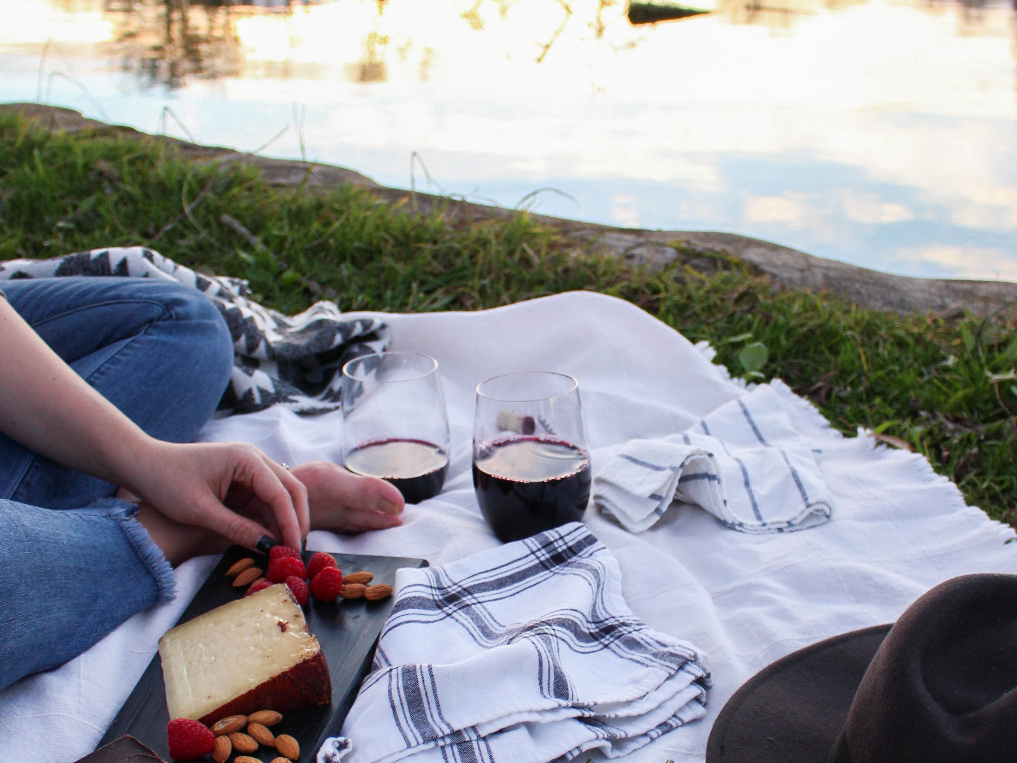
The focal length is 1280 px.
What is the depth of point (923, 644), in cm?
61.2
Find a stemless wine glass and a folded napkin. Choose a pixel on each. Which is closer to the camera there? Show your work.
Stemless wine glass: at (529, 452), depth ≈ 87.7 cm
Folded napkin: at (512, 670), depth ≈ 75.7 cm
Comparison: 75.7 < 87.7
Closer: folded napkin
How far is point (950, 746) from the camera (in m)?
0.572
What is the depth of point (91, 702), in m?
0.748
